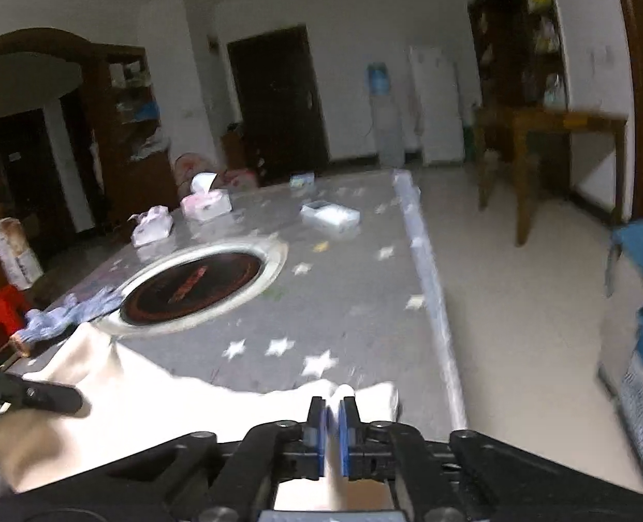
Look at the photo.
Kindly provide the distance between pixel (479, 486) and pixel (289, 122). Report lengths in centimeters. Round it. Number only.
512
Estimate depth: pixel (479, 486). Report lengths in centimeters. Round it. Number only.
6
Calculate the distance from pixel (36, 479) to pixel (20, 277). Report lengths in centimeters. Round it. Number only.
234
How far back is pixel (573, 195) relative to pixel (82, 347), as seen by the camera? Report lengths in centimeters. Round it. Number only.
225
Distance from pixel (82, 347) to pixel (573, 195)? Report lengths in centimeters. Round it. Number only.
315
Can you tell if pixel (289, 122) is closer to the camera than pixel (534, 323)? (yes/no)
No
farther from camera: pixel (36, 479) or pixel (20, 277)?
pixel (20, 277)
